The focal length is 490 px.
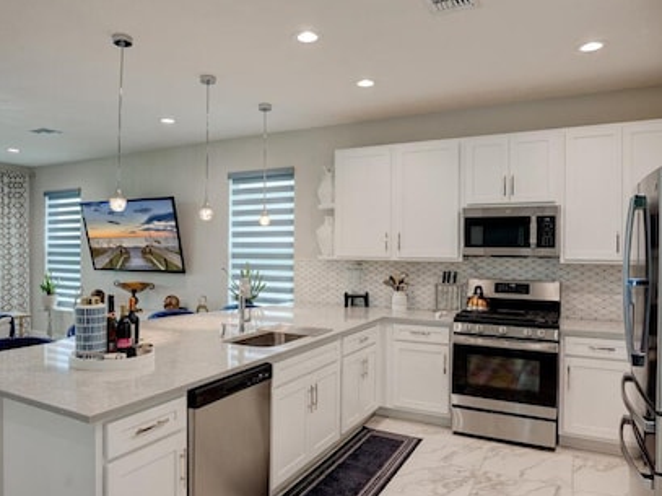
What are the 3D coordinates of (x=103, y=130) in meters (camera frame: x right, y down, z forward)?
(-2.52, -1.29, 5.33)

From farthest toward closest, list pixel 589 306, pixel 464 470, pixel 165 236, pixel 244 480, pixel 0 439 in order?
pixel 165 236, pixel 589 306, pixel 464 470, pixel 244 480, pixel 0 439

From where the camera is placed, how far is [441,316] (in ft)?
14.4

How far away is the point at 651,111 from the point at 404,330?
103 inches

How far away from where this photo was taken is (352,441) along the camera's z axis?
12.8 ft

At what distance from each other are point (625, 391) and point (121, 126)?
4937 millimetres

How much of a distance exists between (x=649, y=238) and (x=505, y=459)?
2167 mm

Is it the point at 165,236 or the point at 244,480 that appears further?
the point at 165,236

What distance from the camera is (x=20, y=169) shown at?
24.2 ft

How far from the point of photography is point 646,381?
7.06 feet

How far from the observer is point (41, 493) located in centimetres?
195

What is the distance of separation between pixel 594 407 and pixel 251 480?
2603 millimetres

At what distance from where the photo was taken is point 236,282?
19.0ft

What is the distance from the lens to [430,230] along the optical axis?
443 cm

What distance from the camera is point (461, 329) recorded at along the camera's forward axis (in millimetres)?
3988

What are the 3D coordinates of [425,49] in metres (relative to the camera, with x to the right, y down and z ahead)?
(0.61, -1.28, 3.22)

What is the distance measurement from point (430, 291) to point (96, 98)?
3496 mm

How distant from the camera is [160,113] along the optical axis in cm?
465

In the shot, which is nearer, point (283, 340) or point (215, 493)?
point (215, 493)

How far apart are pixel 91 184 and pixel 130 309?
523cm

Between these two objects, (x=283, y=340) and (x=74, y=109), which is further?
(x=74, y=109)

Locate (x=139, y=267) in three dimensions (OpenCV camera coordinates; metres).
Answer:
(-2.55, 0.26, 6.43)

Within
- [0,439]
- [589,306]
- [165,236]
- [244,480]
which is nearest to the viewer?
[0,439]
